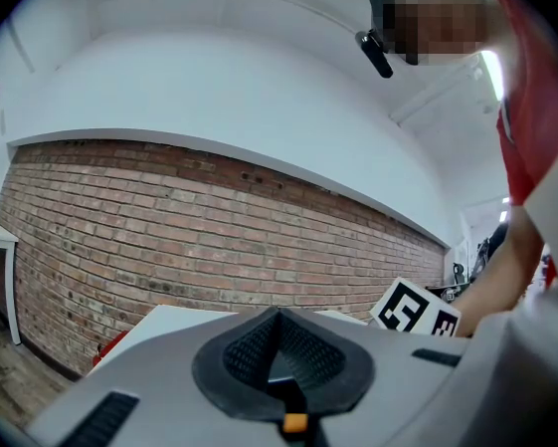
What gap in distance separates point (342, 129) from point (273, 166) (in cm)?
65.2

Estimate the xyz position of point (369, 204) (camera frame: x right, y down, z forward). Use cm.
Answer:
(64.2, -14.1, 97.8)

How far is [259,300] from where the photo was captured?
65.3 cm

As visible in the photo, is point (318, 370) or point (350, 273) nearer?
point (318, 370)

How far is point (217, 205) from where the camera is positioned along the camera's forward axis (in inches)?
26.50

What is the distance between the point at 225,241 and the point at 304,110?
0.932 m

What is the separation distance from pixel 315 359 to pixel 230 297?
0.652 metres

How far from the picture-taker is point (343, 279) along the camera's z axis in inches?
33.57

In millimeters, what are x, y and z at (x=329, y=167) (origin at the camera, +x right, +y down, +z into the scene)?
(284, -316, 802)

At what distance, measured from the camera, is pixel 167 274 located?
53.4cm

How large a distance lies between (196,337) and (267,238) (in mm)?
671

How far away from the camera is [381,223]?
109.8 centimetres

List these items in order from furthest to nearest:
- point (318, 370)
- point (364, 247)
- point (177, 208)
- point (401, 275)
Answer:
1. point (401, 275)
2. point (364, 247)
3. point (177, 208)
4. point (318, 370)

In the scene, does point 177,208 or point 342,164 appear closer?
point 177,208

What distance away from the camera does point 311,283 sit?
0.769m

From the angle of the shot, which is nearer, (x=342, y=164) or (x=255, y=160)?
(x=255, y=160)

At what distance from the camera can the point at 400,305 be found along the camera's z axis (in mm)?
123

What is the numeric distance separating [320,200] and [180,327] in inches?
35.27

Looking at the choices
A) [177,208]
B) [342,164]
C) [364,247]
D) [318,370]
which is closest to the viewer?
[318,370]

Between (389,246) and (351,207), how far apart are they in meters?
0.527

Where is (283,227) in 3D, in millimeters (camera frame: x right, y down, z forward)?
(26, 20, 774)

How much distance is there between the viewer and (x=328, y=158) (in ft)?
2.677

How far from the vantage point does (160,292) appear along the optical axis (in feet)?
1.661
